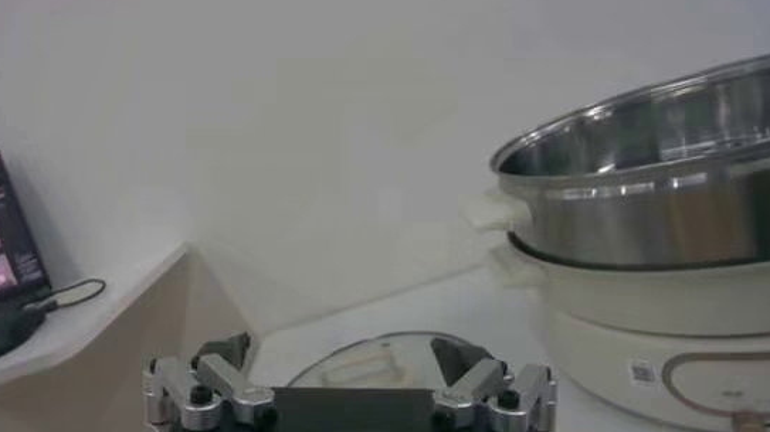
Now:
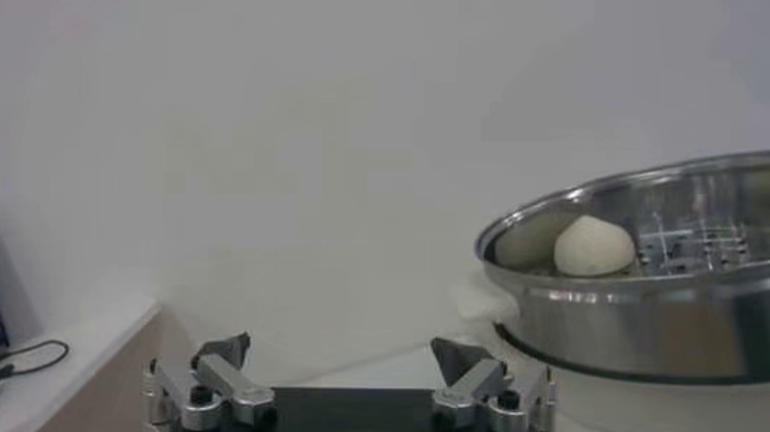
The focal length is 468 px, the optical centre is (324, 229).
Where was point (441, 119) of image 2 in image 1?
[459, 48]
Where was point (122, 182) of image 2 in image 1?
[146, 127]
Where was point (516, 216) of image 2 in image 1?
[534, 135]
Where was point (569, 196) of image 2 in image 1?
[589, 113]
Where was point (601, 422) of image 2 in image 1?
[613, 319]
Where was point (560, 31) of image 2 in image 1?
out of view
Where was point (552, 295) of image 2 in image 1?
[566, 195]
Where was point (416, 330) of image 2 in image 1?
[437, 264]
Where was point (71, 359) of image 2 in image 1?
[108, 291]
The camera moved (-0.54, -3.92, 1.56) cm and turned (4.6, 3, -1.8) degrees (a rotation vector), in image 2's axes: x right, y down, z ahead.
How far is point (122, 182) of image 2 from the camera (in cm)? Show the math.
Same point in image 1: (146, 127)
Lens distortion: small
Corrected for the turn = (146, 127) rotated by (-4.6, -3, 1.8) degrees = (123, 158)
Shift in y = 158 - 182 = -24 px
Pixels from centre = 158 - 229 = -71 px
Depth = (focal length * move down - pixels from centre * move ahead) / shift = (468 * (-3.92) - (-71) * 1.56) / (-24) = (-1834.56 - (-110.76)) / (-24) = -1723.8 / (-24) = 71.8 cm
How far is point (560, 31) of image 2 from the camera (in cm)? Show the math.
Same point in image 1: out of view, so can't triangulate
Depth by eye: about 62.7 cm
